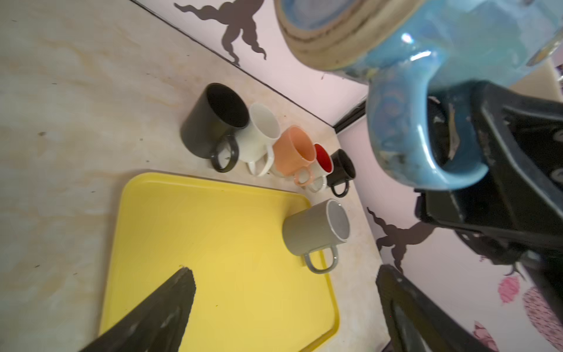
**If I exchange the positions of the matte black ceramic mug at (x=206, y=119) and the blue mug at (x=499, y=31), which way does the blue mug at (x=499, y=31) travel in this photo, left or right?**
left

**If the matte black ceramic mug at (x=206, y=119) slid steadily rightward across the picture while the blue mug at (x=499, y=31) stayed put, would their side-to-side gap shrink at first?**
yes

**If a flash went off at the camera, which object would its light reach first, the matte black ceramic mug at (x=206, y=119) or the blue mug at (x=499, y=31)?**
the blue mug

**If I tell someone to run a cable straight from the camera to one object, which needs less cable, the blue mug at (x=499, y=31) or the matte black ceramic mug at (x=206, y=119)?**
the blue mug

